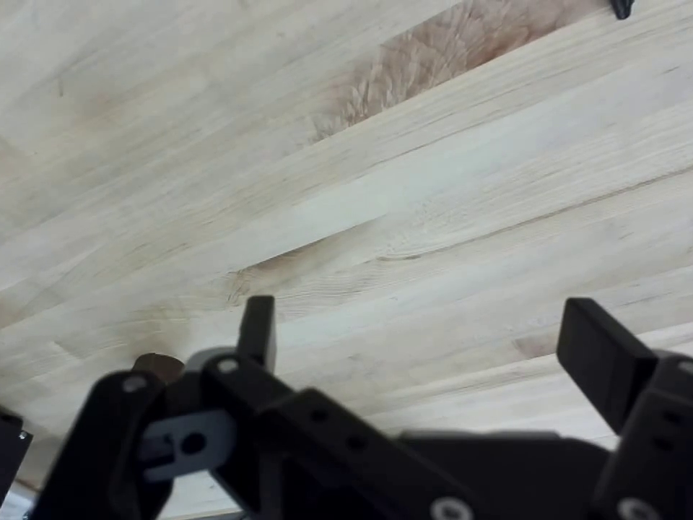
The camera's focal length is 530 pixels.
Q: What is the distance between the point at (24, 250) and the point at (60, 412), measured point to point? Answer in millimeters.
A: ~330 mm
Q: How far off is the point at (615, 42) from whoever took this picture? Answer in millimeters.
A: ~326 mm
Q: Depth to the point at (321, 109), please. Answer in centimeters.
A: ~36.2 cm
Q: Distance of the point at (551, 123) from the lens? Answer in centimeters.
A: ~36.6 cm
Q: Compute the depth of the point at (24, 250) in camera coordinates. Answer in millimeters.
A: ~473 mm
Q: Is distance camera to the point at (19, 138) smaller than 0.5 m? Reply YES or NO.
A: YES
